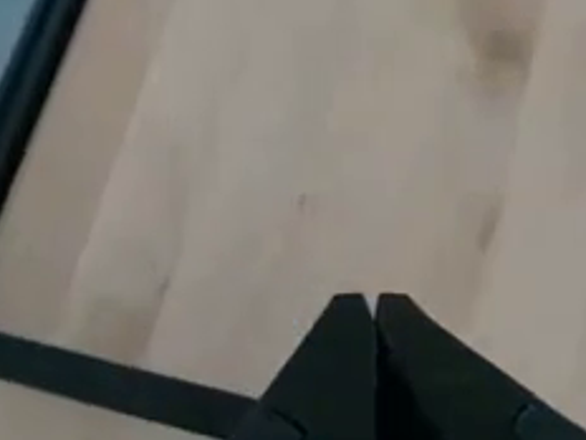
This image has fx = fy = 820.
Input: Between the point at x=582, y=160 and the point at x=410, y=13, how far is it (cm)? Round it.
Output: About 11 centimeters
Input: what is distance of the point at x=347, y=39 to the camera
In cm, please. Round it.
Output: About 42 centimeters
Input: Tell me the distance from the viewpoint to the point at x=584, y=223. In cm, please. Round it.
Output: About 38 centimeters
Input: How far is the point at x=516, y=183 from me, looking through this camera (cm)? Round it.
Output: About 39 centimeters
